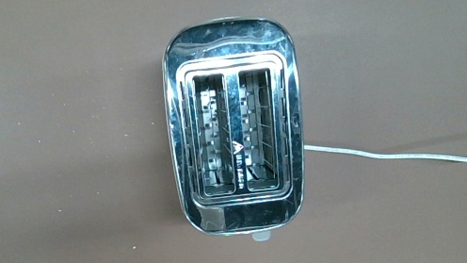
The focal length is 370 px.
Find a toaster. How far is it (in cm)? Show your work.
Location: (233, 213)
Endpoints: (223, 19), (247, 233)
Span in pixels = sqrt((247 - 223)^2 + (233 - 19)^2) = 215 px
Real span: about 24.7 cm
Distance = focal length * real span / span in pixels = 370 * 24.7 / 215 = 42.5 cm
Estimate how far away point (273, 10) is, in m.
0.558
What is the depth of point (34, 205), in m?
0.625
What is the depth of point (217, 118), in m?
0.499
